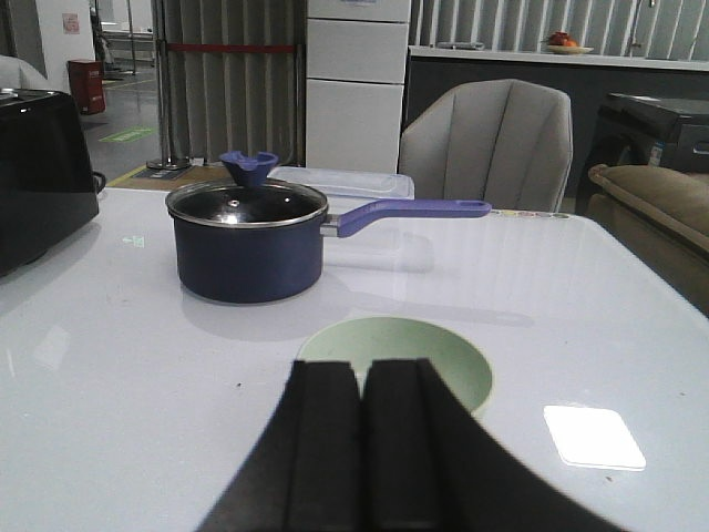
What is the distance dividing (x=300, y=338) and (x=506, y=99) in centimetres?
127.5

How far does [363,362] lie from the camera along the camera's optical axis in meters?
0.435

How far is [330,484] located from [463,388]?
33.4cm

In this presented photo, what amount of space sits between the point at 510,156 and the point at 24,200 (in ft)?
4.167

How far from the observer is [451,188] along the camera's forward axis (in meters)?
1.630

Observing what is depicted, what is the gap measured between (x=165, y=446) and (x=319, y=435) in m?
0.325

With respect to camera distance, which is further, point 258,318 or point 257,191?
point 257,191

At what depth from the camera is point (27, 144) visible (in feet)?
1.972

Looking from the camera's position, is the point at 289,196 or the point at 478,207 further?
the point at 289,196

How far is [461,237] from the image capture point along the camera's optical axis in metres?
0.784

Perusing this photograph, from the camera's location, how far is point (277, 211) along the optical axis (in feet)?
1.980

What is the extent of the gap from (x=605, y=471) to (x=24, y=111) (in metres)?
0.646

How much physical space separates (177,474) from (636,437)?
0.324 metres

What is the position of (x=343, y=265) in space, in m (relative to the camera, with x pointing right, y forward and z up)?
(-0.009, 0.672, -0.015)

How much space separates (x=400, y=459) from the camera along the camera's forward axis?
85mm

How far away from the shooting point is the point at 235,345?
493 mm

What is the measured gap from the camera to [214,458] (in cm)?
36.5

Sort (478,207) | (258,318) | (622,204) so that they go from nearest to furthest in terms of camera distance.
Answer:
(258,318), (478,207), (622,204)

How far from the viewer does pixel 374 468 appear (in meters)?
0.084

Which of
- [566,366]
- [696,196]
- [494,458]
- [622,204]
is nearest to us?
[494,458]

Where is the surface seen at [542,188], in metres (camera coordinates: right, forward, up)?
(0.522, 1.496, 0.175)

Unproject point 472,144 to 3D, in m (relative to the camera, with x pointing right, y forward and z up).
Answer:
(0.354, 1.593, 0.316)
